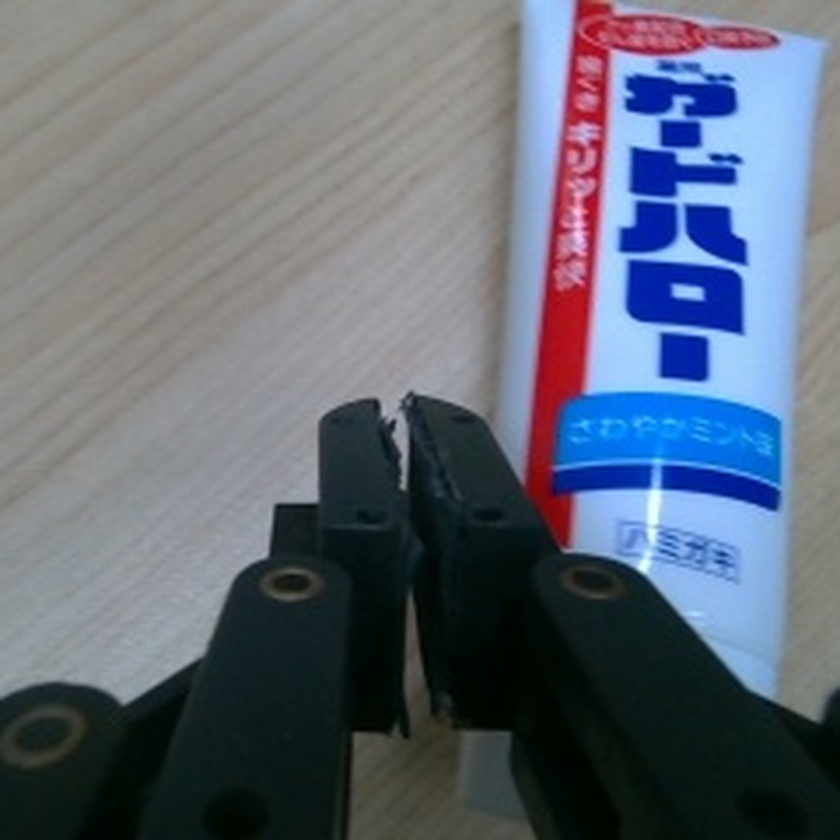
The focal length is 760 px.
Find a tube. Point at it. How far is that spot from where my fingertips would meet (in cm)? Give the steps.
Where the fingertips would meet: at (380, 470), depth ≈ 11.4 cm
Tube: at (656, 299), depth ≈ 11.9 cm
Ahead = object depth - fingertip depth = 11.9 - 11.4 = 0.5 cm
Right of the fingertips ≈ 4.4 cm
Down from the fingertips ≈ -2.6 cm
Distance = √(ahead² + right² + down²) = √(0.5² + 4.4² + (-2.6)²) = 5.1 cm
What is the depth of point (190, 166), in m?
0.159
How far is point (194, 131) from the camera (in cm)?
16.1
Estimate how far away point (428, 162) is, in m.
0.156
